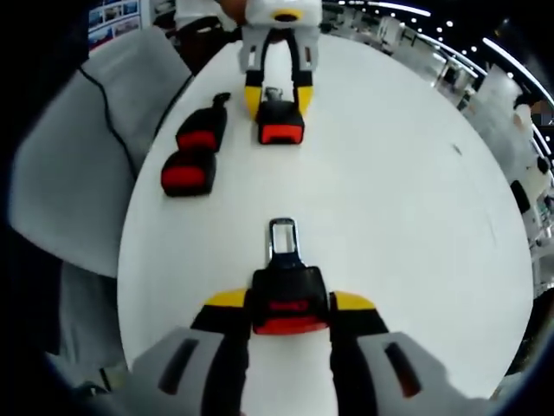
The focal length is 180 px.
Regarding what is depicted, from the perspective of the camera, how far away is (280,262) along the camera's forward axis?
13.1 centimetres

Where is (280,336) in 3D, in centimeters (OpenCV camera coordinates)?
(-0.2, 9.5, 11.7)

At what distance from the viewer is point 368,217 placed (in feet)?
0.56

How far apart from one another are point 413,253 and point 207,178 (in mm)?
217

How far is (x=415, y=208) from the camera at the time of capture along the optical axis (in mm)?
181

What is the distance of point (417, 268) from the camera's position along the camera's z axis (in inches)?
5.80

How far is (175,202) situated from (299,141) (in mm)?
149

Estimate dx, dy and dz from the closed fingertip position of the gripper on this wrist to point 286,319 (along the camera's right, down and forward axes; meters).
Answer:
(-0.002, 0.006, -0.024)

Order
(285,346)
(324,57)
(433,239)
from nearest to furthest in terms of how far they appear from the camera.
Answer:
(285,346) < (433,239) < (324,57)

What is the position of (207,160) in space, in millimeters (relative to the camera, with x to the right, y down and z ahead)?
(-69, -47, 152)

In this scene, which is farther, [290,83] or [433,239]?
[290,83]

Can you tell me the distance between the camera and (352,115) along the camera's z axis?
0.25 metres

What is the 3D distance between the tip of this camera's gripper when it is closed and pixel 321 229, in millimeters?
66

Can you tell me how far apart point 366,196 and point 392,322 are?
132 millimetres

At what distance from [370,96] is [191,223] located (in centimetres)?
41.2

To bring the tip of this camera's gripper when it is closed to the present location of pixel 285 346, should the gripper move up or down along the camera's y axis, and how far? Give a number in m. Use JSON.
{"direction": "down", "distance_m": 0.040}

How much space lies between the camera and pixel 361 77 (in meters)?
0.38

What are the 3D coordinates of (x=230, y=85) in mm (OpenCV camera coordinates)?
(-100, -243, 279)

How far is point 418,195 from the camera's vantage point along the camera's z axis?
191mm

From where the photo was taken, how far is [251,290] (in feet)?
0.36

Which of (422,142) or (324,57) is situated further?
(324,57)

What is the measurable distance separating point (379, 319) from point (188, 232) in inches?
6.17

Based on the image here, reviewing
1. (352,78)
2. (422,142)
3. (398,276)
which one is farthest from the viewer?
(352,78)

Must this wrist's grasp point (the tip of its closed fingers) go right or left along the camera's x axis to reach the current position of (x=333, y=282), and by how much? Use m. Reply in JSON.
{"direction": "right", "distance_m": 0.038}

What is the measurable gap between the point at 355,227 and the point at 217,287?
13.2cm

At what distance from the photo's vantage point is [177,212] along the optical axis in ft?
0.51

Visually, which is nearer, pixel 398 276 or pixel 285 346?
pixel 285 346
